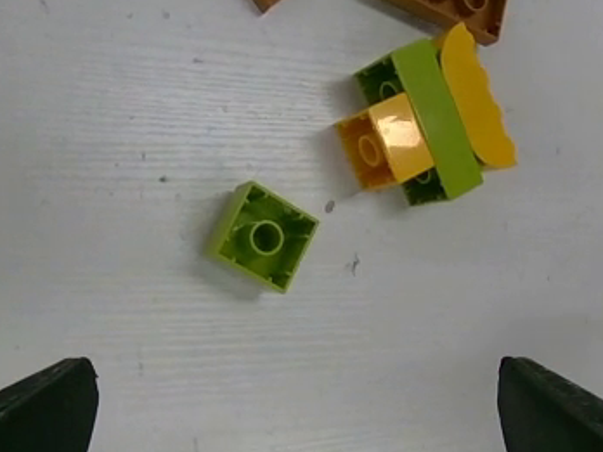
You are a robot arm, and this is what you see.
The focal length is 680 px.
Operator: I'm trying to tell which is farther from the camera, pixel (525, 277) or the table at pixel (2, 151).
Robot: pixel (525, 277)
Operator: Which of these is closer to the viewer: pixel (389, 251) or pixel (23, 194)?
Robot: pixel (23, 194)
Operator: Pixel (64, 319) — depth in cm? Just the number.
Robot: 24.6
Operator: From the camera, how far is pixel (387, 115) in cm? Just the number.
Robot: 26.8
